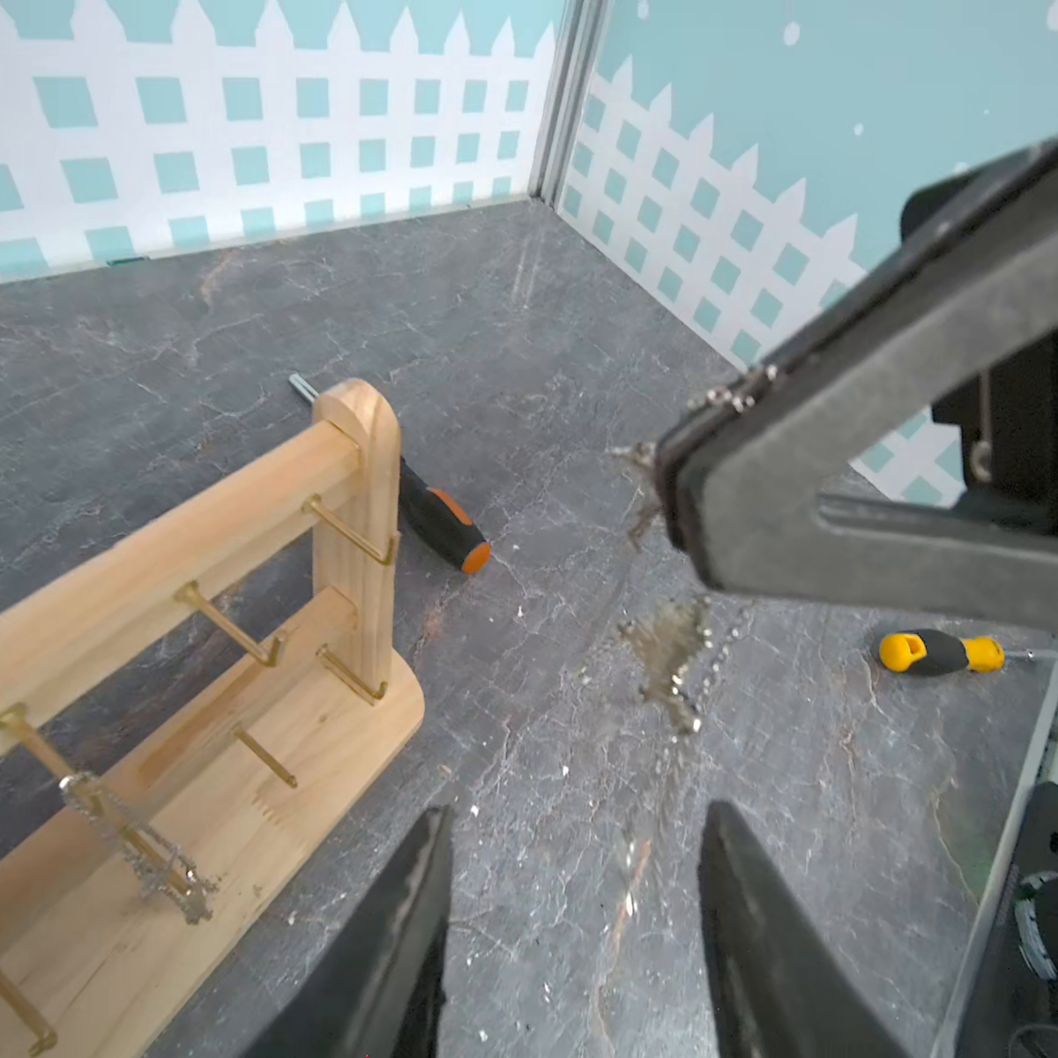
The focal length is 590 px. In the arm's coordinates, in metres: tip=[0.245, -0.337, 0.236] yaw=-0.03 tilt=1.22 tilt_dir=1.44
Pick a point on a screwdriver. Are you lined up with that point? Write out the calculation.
Screwdriver: at (435, 516)
Spot straight below the gripper: (441, 998)
Error right in the picture ≈ -0.041 m
Error up in the picture ≈ 0.222 m
Picture right, in the arm's axes = (cos(yaw), sin(yaw)) = (cos(-0.03), sin(-0.03)) = (1.000, -0.030)
Picture up, in the arm's axes = (-sin(yaw), cos(yaw)) = (0.030, 1.000)
Move = error right × picture right + error up × picture up = -0.041 × (1.000, -0.030) + 0.222 × (0.030, 1.000) = (-0.034, 0.223) m
Target = tip + move = (0.245, -0.337) + (-0.034, 0.223) = (0.211, -0.114) m
Length of the move = √((-0.034)² + 0.223²) = 0.226 m
Lined up (within 0.02 m)? 0.226 ≥ 0.02, so no
